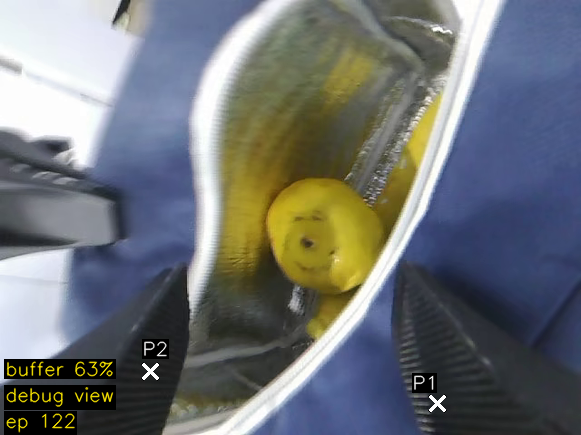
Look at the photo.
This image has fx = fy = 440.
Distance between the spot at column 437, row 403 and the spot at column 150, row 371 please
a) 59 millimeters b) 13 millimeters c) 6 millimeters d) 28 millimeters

a) 59 millimeters

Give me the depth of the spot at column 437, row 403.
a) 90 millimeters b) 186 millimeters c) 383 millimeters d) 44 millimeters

a) 90 millimeters

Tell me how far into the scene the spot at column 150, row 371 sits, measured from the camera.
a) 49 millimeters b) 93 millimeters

b) 93 millimeters

